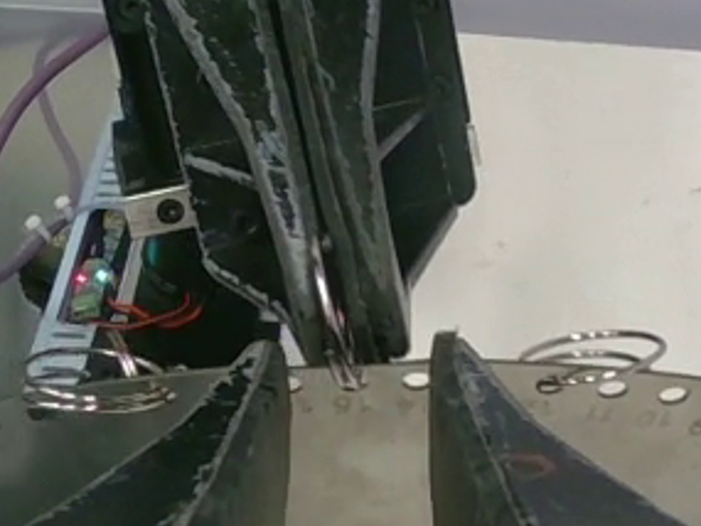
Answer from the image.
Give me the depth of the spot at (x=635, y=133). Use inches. approx. 27.7in
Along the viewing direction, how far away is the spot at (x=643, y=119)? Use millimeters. approx. 714mm
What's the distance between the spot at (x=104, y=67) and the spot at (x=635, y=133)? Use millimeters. approx. 367mm
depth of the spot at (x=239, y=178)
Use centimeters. approx. 21.3cm
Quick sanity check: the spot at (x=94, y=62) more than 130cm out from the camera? no
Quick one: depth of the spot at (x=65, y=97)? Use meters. approx. 0.715m
